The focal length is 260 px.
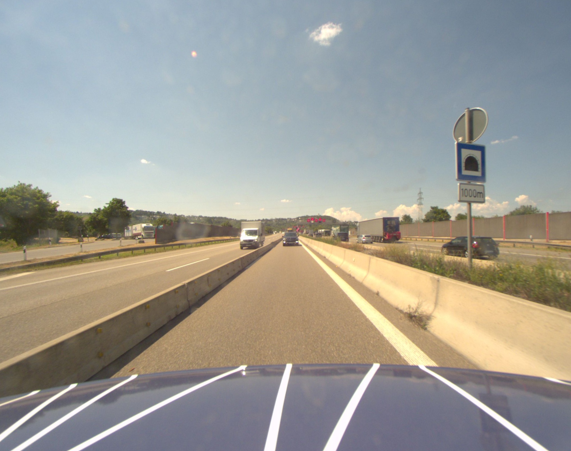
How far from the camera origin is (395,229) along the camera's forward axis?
38.6m

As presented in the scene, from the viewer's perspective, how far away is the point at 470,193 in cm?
561

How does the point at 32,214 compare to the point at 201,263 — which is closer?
the point at 201,263

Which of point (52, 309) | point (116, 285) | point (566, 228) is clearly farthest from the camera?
point (566, 228)

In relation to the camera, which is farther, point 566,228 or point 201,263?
point 566,228

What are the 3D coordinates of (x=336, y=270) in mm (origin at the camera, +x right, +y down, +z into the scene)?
(2169, 1924, 10790)

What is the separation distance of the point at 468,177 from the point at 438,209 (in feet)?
279

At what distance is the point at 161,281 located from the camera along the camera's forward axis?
31.6ft

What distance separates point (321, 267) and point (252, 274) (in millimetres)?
3386

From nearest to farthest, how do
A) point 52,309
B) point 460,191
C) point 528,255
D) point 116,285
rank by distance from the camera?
point 460,191
point 52,309
point 116,285
point 528,255

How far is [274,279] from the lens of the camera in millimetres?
9407

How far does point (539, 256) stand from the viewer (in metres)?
17.4

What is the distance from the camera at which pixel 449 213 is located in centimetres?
7741

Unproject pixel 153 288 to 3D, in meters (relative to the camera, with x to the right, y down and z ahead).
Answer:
(-4.30, 2.09, 8.43)

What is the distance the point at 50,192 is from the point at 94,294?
43511 millimetres

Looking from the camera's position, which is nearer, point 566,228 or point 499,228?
point 566,228

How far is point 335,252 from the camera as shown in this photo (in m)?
12.7

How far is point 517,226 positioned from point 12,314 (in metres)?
45.9

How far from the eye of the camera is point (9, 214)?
34.9 m

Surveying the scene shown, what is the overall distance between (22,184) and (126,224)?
18655 mm

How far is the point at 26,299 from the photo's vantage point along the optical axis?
7609 mm

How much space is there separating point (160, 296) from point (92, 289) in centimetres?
331

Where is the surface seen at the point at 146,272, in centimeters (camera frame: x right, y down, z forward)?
(-662, 226, 1236)
